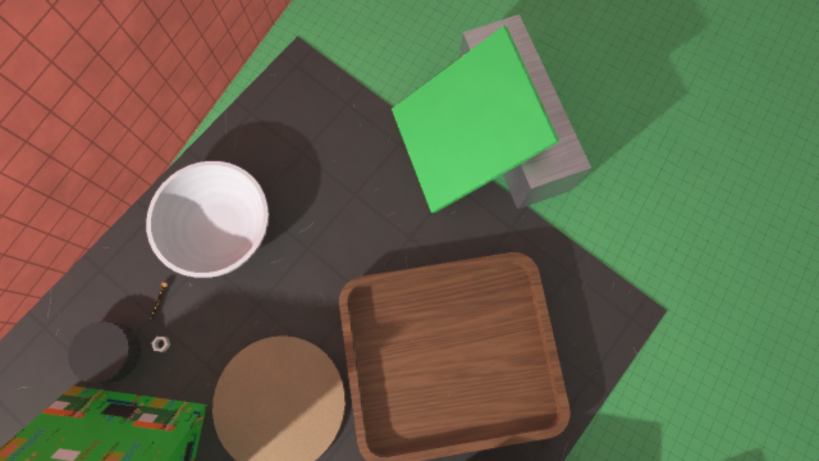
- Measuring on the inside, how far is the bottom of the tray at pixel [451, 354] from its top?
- approximately 0.5 in
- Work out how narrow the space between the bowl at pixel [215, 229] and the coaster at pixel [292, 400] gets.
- approximately 2.0 in
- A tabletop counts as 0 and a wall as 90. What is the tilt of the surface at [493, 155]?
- approximately 39 degrees
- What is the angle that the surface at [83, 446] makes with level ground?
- approximately 58 degrees
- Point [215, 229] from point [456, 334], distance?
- approximately 7.4 in
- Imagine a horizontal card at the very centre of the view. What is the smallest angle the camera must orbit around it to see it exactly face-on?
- approximately 15 degrees
